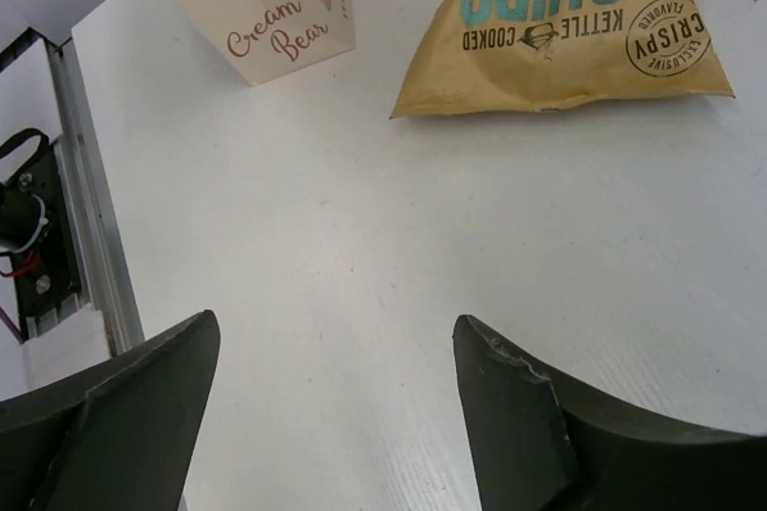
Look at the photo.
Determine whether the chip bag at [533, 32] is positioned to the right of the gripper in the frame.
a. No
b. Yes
b
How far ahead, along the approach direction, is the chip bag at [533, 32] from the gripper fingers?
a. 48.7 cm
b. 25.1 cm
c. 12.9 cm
b
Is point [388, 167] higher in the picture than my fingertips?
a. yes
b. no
a
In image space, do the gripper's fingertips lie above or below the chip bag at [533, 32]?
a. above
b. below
b
